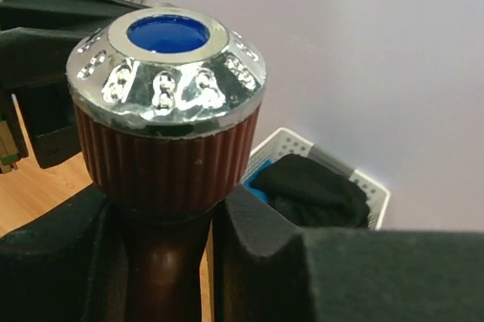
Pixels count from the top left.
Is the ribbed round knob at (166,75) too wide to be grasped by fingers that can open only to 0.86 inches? yes
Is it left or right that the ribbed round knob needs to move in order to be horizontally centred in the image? right
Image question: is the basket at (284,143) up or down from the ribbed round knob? down
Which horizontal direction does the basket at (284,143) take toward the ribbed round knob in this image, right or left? left
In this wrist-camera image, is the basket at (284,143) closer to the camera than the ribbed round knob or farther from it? farther
